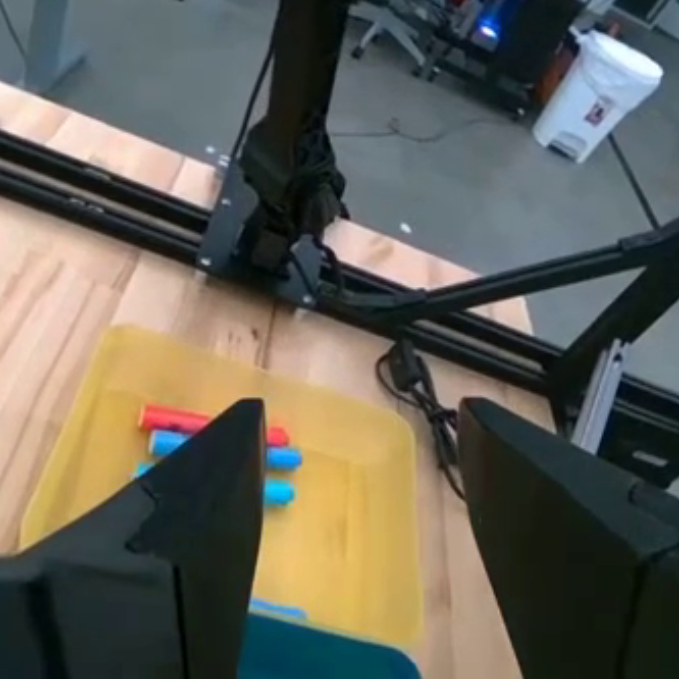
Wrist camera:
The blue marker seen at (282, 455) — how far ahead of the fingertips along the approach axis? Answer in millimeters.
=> 361 mm
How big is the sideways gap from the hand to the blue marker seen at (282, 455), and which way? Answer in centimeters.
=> 3.1 cm to the left
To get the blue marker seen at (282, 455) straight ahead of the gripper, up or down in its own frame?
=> down
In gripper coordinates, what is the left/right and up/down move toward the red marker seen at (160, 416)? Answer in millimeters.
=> 125 mm to the left; 190 mm down
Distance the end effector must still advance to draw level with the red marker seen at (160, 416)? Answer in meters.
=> 0.355 m
